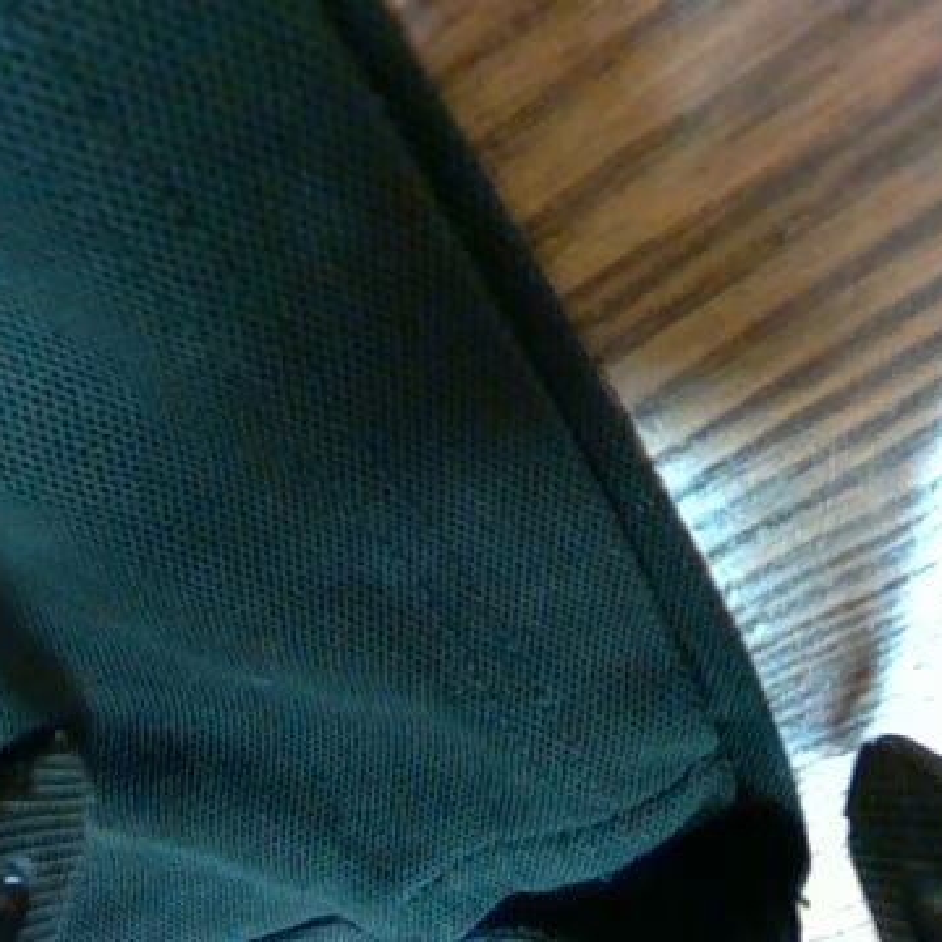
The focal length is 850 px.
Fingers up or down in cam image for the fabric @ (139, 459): up
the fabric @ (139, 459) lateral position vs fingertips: left: 2.9 centimeters
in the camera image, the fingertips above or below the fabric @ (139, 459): below
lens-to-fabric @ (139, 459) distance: 7.6 centimeters
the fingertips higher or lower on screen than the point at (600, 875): higher
